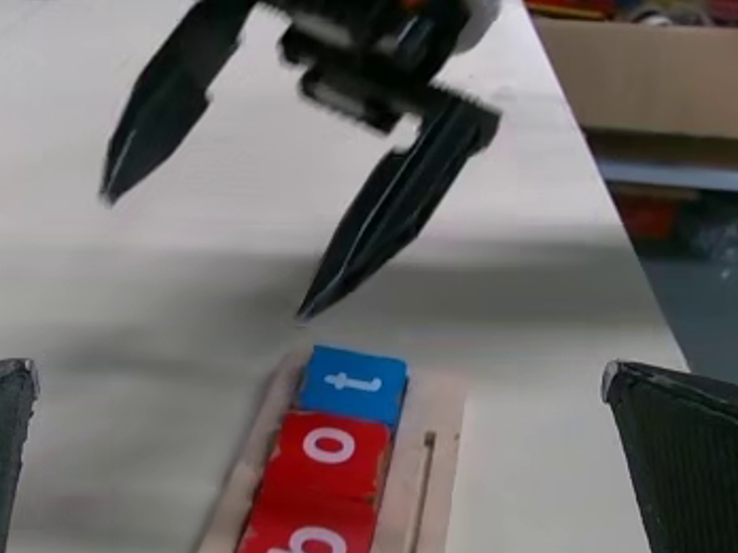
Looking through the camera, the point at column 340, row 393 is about 26 cm away.
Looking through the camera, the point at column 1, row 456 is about 8 cm away.
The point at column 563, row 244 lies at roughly 39 cm from the camera.
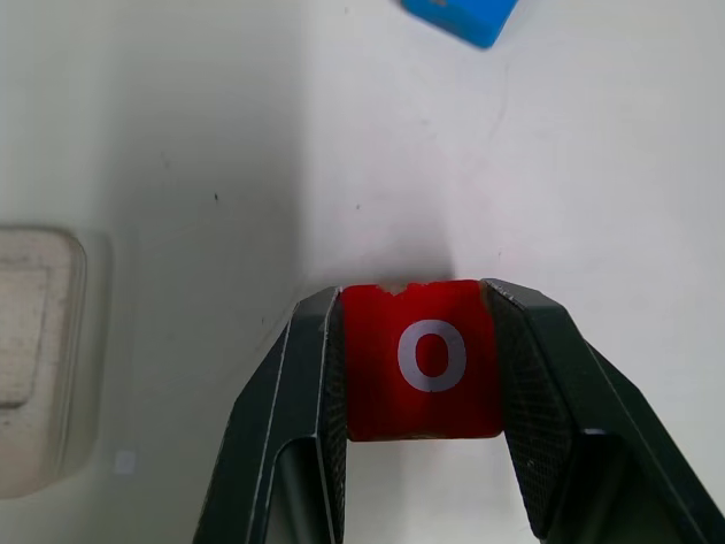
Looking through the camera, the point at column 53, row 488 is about 10 cm away.
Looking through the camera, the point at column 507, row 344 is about 8 cm away.
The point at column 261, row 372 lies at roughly 7 cm from the camera.
